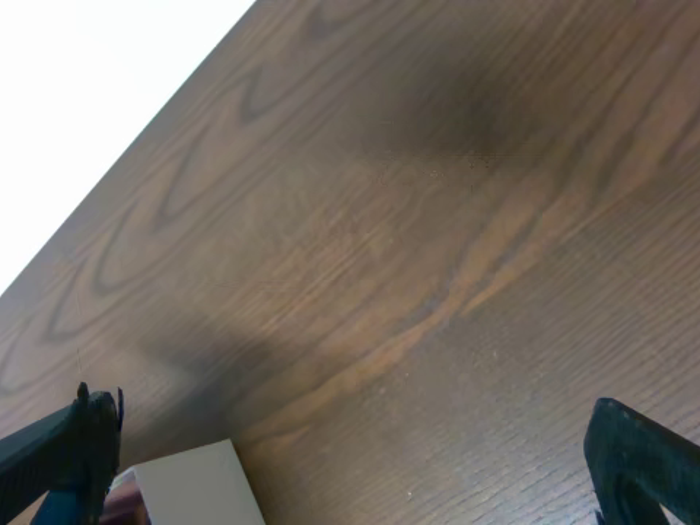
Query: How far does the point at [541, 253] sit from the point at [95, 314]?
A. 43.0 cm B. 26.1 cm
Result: A
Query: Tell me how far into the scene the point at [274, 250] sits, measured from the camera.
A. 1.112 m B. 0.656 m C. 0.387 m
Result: C
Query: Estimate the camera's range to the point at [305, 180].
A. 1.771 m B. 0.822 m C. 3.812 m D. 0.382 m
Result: D
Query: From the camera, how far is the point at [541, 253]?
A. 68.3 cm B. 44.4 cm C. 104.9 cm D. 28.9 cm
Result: D
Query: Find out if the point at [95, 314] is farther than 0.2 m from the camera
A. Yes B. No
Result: A
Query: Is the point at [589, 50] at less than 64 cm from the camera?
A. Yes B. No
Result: A
